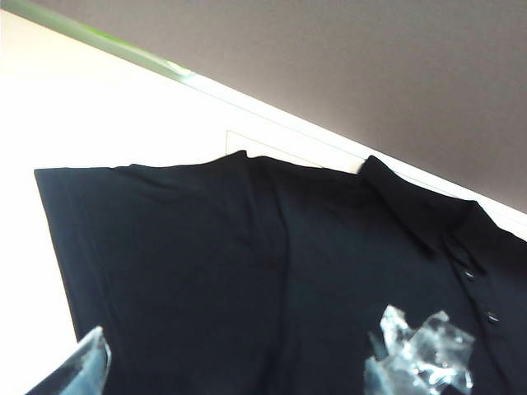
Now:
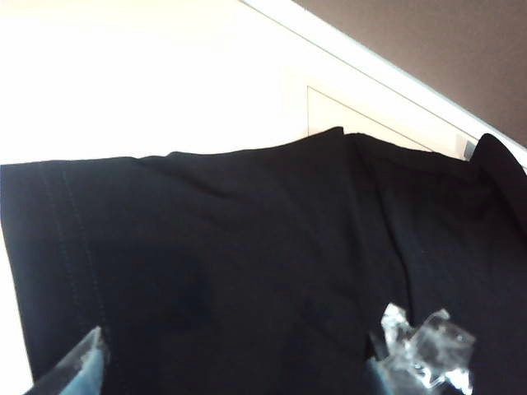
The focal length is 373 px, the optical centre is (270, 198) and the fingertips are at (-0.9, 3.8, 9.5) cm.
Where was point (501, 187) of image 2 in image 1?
[379, 188]
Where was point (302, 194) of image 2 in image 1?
[216, 189]
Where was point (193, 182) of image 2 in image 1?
[144, 180]
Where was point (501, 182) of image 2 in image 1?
[380, 185]
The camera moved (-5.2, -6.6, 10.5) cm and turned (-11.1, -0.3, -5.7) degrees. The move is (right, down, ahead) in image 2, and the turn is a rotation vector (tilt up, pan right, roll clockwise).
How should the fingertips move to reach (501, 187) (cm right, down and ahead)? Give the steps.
In image 1: (379, 188)
Lens distortion: small
Without the rotation = (379, 188) rotated by (11.1, 0.3, 5.7) degrees = (388, 126)
Disparity in x = 388 − 501 = -113 px
Pixels from centre = 388 − 270 = 118 px
Depth = (focal length × move right − pixels from centre × move ahead) ÷ disparity = (373 × (-5.2) − 118 × 10.5) ÷ (-113) = (-1939.6 − 1239) ÷ (-113) = -3178.6 ÷ (-113) = 28.1 cm
Right of the camera = (x − centre x) × depth ÷ focal length = (501 − 270) × 28.1 ÷ 373 = 17.4 cm
Down from the camera = (y − centre y) × depth ÷ focal length = (187 − 198) × 28.1 ÷ 373 = -0.8 cm
Offset = (right, down, depth) − fingertips = (17.4, -0.8, 28.1) − (-0.9, 3.8, 9.5) = (18.3, -4.6, 18.6) cm
Would the fingertips close on that exact spot? no
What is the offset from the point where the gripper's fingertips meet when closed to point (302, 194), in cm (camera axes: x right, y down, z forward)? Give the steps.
In image 1: (216, 189)
Lens distortion: small
Without the rotation = (216, 189) rotated by (11.1, 0.3, 5.7) degrees = (222, 110)
Disparity in y = 110 − 194 = -84 px
Pixels from centre = 110 − 198 = -88 px
Depth = (focal length × move down − pixels from centre × move ahead) ÷ disparity = (373 × (-6.6) − (-88) × 10.5) ÷ (-84) = (-2461.8 − (-924)) ÷ (-84) = -1537.8 ÷ (-84) = 18.3 cm
Right of the camera = (x − centre x) × depth ÷ focal length = (302 − 270) × 18.3 ÷ 373 = 1.6 cm
Down from the camera = (y − centre y) × depth ÷ focal length = (194 − 198) × 18.3 ÷ 373 = -0.2 cm
Offset = (right, down, depth) − fingertips = (1.6, -0.2, 18.3) − (-0.9, 3.8, 9.5) = (2.5, -4.0, 8.8) cm
Would the fingertips close on that exact spot? no
